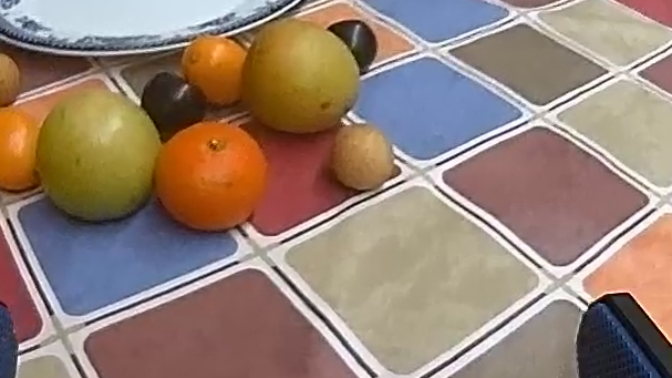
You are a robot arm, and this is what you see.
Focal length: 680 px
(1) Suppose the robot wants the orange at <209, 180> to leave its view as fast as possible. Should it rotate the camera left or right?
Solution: right
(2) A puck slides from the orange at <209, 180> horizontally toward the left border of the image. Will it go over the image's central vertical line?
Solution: no
